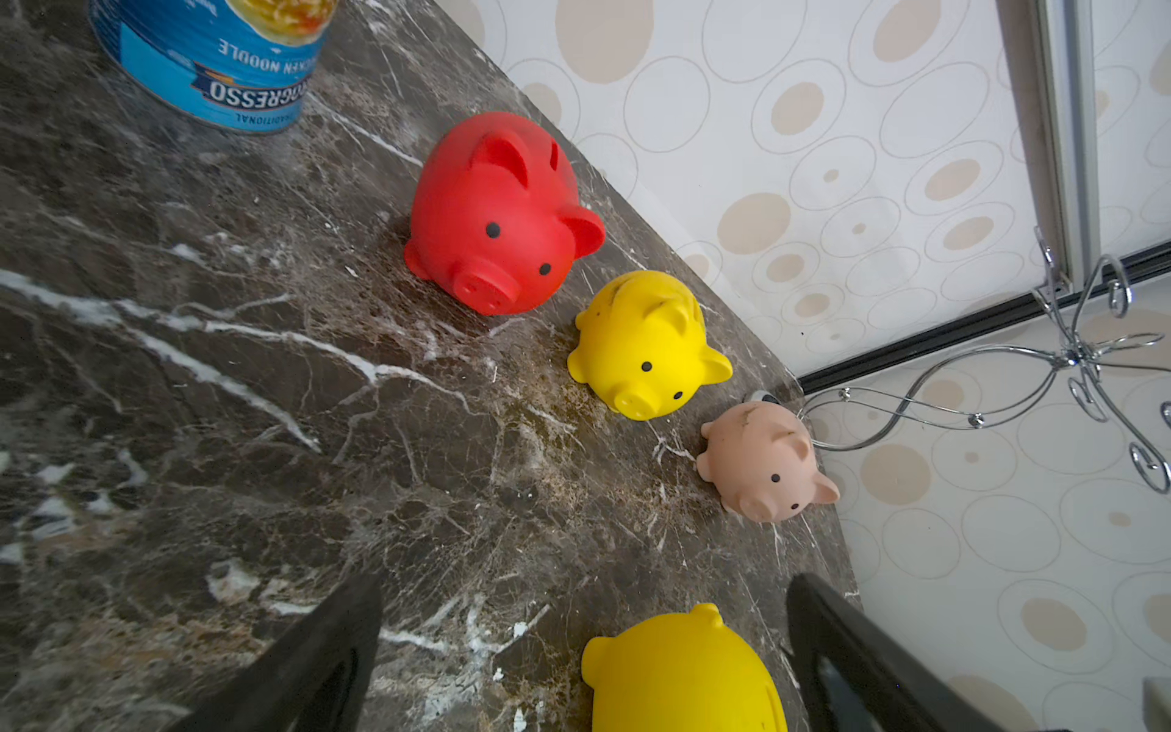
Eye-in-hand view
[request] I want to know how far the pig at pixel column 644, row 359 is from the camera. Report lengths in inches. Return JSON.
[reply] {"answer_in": 11.4}
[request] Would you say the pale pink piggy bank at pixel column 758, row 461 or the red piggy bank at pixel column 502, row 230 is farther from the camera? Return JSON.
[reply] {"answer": "pale pink piggy bank"}
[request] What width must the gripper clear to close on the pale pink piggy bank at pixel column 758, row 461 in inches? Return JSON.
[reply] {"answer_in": 3.8}
